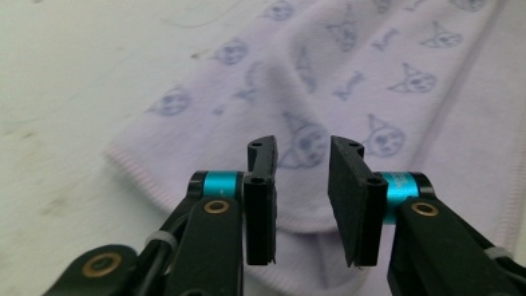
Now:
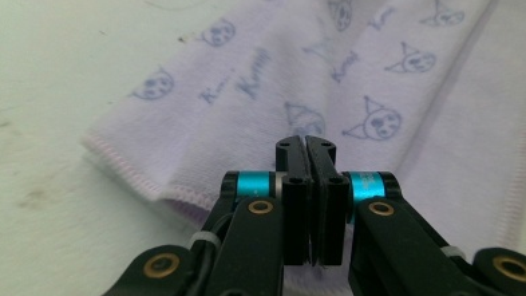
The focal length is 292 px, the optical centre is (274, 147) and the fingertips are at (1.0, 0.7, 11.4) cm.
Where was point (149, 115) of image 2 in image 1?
[167, 130]
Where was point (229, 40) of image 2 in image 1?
[241, 59]
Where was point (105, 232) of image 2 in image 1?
[123, 239]
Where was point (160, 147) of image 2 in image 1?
[177, 161]
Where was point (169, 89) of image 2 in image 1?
[186, 105]
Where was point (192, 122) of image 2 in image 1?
[206, 137]
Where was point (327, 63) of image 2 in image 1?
[333, 82]
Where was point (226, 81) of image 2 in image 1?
[238, 98]
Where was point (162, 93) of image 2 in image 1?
[179, 109]
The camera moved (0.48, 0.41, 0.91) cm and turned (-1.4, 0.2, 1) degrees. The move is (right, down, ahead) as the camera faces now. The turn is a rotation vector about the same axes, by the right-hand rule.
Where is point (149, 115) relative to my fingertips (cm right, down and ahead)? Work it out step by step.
In image 1: (167, 130)
Lens distortion: small, but there's too little parallax to triangulate reliably
Depth by eye ≈ 14.7 cm
Right of the camera = (x - centre x) × depth / focal length = (149 - 274) × 14.7 / 292 = -6.3 cm
Down from the camera = (y - centre y) × depth / focal length = (115 - 147) × 14.7 / 292 = -1.6 cm
From the fingertips = (right, down, depth) - fingertips = (-6.3, -1.6, 14.7) - (1.0, 0.7, 11.4) = (-7.3, -2.3, 3.3) cm
Between the fingers? no
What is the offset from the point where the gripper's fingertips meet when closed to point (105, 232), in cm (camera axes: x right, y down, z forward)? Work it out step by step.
In image 1: (123, 239)
Lens distortion: small
Without the rotation = (123, 239) rotated by (1.4, -0.2, -1) degrees = (124, 234)
Disparity in x = 124 - 105 = 19 px
Pixels from centre = 124 - 274 = -150 px
Depth = (focal length × move right - pixels from centre × move ahead) / disparity = (292 × 0.48 - (-150) × 0.91) / 19 = (140.16 - (-136.5)) / 19 = 276.66 / 19 = 14.6 cm
Right of the camera = (x - centre x) × depth / focal length = (105 - 274) × 14.6 / 292 = -8.5 cm
Down from the camera = (y - centre y) × depth / focal length = (232 - 147) × 14.6 / 292 = 4.2 cm
From the fingertips = (right, down, depth) - fingertips = (-8.5, 4.2, 14.6) - (1.0, 0.7, 11.4) = (-9.5, 3.5, 3.2) cm
Between the fingers? no
